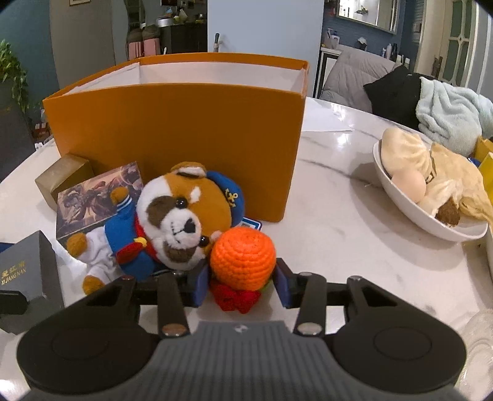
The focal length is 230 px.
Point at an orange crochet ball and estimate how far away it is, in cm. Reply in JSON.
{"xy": [243, 254], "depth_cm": 11.6}
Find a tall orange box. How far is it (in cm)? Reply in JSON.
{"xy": [228, 112], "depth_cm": 14.4}
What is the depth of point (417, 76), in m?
0.436
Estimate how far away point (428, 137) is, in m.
0.419
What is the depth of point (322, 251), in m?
0.187
